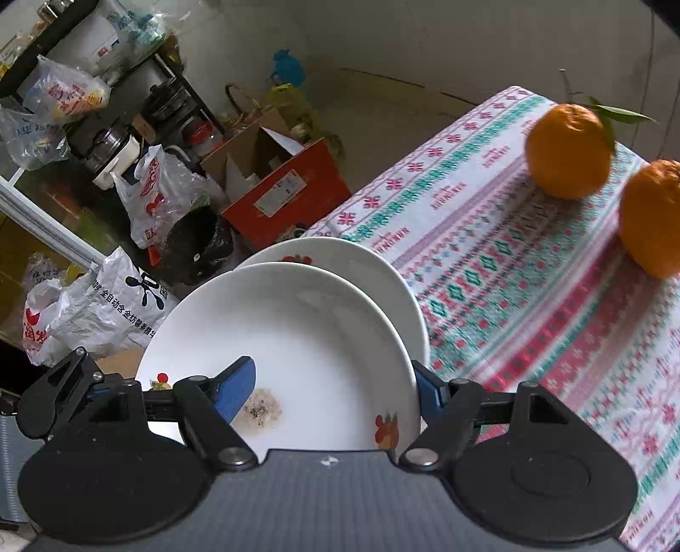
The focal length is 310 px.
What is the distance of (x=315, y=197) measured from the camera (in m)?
0.813

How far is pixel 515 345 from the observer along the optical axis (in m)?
0.184

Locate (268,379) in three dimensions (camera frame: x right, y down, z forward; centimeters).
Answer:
(-3.2, 4.7, 16.4)

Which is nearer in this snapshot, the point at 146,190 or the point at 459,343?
the point at 459,343

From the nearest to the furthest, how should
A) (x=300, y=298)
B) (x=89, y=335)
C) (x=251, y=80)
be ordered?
(x=300, y=298), (x=89, y=335), (x=251, y=80)

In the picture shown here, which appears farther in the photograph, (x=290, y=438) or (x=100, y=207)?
(x=100, y=207)

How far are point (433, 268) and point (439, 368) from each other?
77mm

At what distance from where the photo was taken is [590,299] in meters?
0.172

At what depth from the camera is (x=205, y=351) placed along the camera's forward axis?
0.583ft

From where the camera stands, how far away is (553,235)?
0.662 feet

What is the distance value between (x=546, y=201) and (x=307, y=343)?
0.227 m

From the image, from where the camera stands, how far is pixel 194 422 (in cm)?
6.8

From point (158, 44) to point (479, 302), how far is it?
46.93 inches

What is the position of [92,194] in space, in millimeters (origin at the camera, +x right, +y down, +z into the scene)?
(-997, -411, 1015)

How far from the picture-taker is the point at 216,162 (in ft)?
2.997

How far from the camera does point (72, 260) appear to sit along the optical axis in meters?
0.742

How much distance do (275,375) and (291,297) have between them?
0.043 meters

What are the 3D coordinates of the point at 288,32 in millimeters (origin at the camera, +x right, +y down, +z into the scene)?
(-205, -1319, 1200)

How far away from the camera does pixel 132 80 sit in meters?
1.005

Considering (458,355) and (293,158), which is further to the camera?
(293,158)

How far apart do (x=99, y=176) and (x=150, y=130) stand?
0.991 feet

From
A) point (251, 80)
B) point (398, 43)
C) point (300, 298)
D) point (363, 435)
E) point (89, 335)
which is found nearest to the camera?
point (363, 435)

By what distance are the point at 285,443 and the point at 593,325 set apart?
21.6 centimetres
